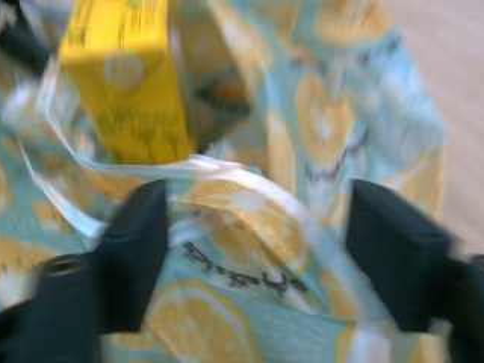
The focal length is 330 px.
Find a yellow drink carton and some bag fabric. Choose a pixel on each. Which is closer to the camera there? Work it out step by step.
Yellow drink carton: at (114, 52), depth ≈ 11.9 cm
Bag fabric: at (265, 298), depth ≈ 15.9 cm
Comparison: 11.9 < 15.9
Closer: yellow drink carton
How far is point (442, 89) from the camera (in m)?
0.26
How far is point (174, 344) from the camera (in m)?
0.15
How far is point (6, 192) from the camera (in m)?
0.20
